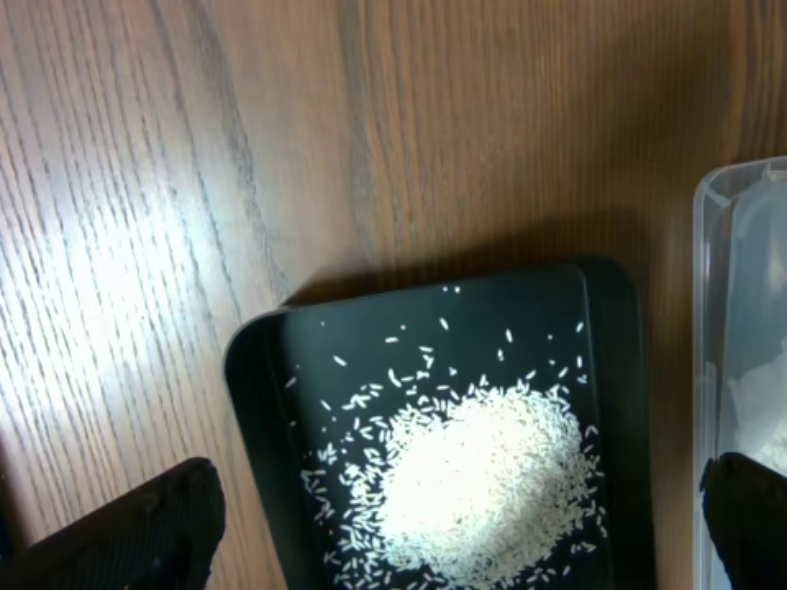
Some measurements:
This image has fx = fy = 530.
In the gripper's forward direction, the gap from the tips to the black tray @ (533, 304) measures 179 millimeters.
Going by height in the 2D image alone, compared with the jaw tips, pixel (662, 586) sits lower.
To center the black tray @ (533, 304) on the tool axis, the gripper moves 39 millimeters to the right and 55 millimeters down.
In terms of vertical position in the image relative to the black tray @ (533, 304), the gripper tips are further down.
